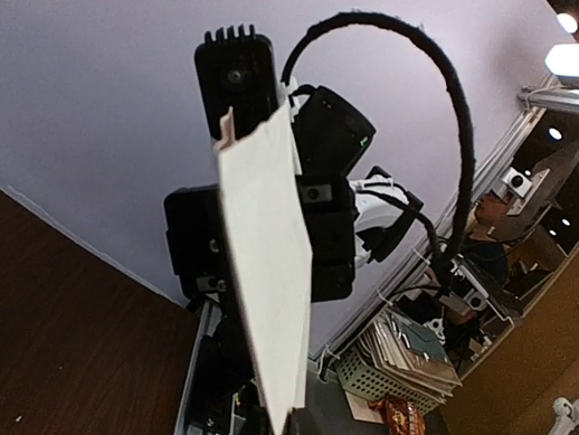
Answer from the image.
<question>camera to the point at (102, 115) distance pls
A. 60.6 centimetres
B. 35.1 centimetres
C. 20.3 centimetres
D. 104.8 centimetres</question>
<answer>A</answer>
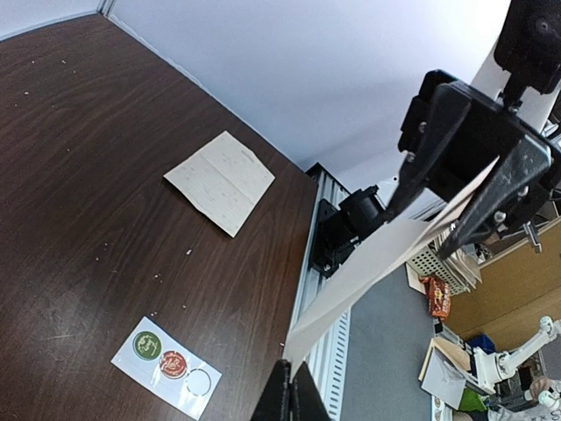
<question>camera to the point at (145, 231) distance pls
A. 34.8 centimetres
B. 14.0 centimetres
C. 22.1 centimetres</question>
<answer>A</answer>
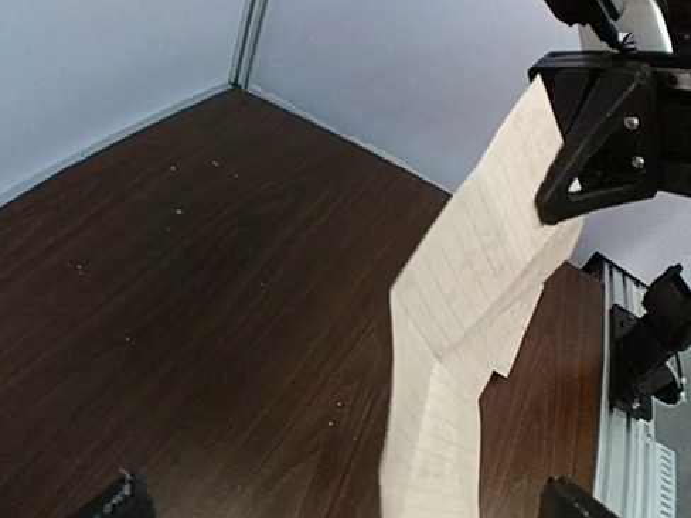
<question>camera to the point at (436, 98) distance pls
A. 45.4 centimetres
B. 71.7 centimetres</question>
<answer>B</answer>
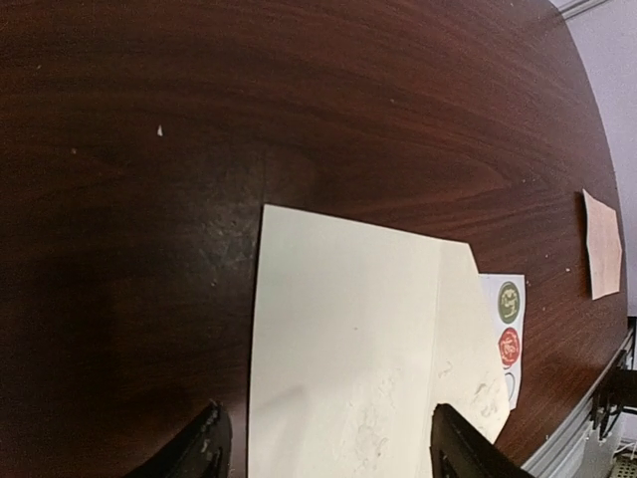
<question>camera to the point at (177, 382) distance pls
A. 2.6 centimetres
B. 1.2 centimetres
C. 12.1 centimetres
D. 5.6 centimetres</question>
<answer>C</answer>
